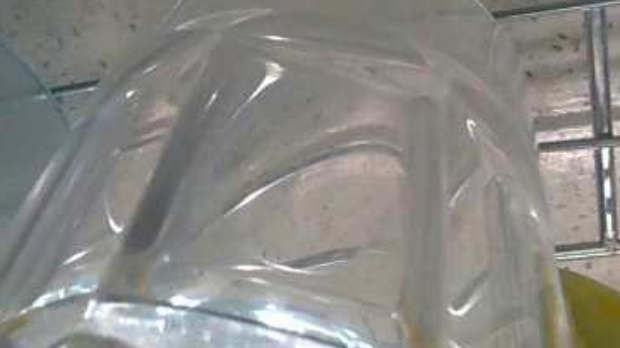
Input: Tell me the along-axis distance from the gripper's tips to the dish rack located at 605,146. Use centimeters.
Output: About 7.4 centimeters
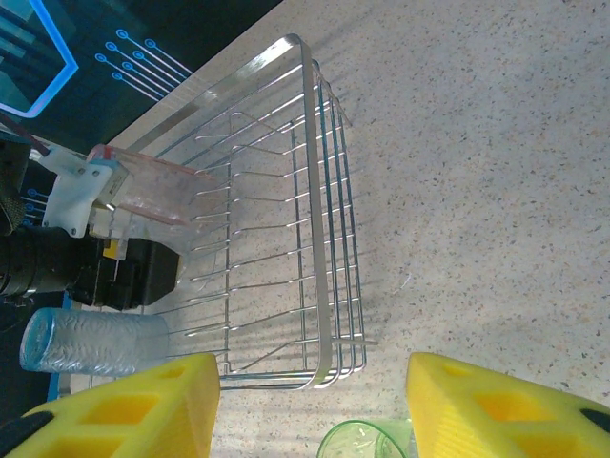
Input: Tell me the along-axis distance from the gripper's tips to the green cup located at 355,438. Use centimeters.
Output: About 9.1 centimeters
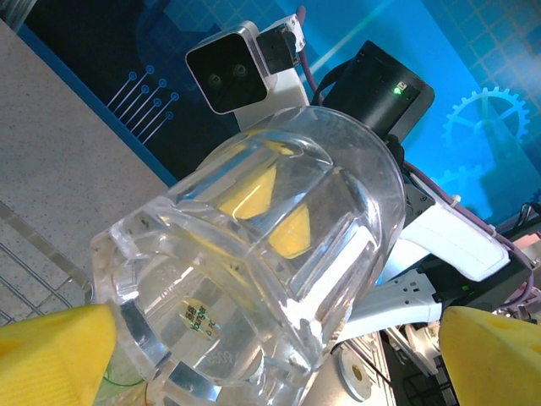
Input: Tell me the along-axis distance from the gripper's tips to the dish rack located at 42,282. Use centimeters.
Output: About 22.8 centimeters
